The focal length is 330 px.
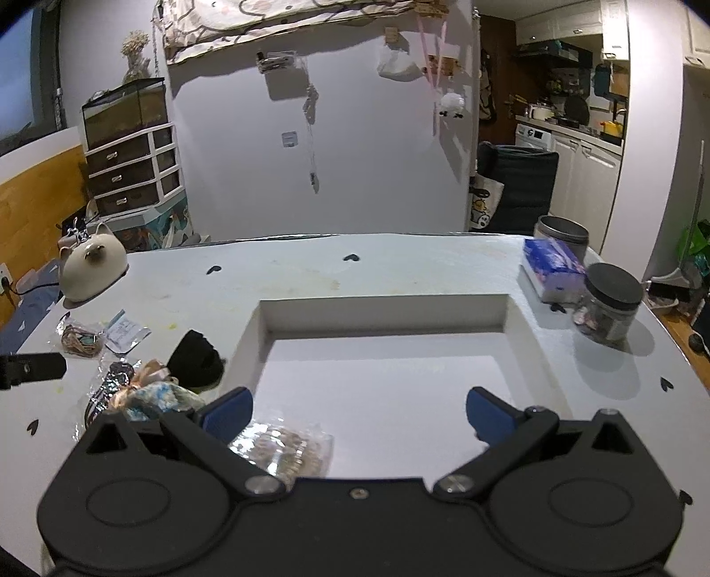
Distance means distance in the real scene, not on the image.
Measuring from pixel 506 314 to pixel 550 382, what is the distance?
5.17 inches

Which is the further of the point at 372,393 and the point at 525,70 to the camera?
the point at 525,70

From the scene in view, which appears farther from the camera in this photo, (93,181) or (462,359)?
(93,181)

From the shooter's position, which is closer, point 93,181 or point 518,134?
point 93,181

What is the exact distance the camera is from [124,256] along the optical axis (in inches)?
23.27

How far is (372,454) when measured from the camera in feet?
0.92

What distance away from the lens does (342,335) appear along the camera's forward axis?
41.3 cm

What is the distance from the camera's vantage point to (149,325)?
0.45 m

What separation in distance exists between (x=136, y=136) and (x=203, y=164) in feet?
1.09

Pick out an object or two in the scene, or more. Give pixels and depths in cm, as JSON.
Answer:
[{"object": "tissue pack", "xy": [553, 266], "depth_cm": 43.2}, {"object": "white tray", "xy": [528, 351], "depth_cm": 33.7}, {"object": "dark-lidded jar", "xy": [610, 302], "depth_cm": 33.9}]

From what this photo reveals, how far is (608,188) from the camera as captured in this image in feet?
4.91

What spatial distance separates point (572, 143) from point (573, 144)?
0.01m

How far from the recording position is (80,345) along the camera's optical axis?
0.39 meters

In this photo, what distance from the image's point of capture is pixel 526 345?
1.125 feet

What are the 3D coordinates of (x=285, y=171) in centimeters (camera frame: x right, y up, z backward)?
(-29.0, 51.9, -115.4)

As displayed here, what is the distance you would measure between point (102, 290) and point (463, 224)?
1.25m

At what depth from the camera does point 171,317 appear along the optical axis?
0.46 meters

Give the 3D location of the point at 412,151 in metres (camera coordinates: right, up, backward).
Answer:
(0.182, 0.571, -1.098)
